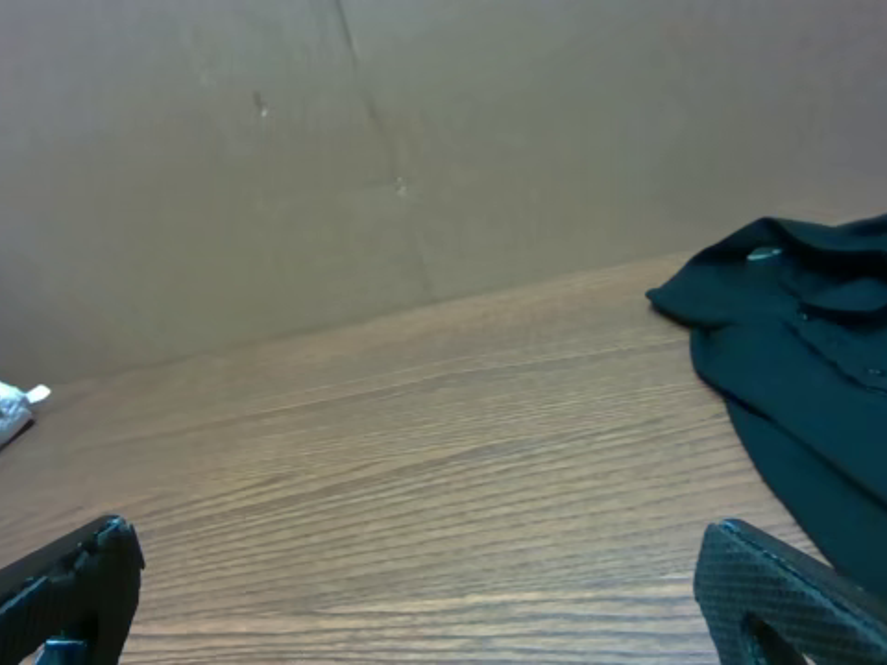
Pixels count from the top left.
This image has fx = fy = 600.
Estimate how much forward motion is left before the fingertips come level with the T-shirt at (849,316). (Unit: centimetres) 27.7
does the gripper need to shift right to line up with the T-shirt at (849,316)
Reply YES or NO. YES.
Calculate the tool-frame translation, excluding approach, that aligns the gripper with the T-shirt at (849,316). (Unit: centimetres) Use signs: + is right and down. 27.2, 7.8
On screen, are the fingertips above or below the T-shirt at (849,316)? Below.
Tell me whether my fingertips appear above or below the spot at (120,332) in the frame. Below.
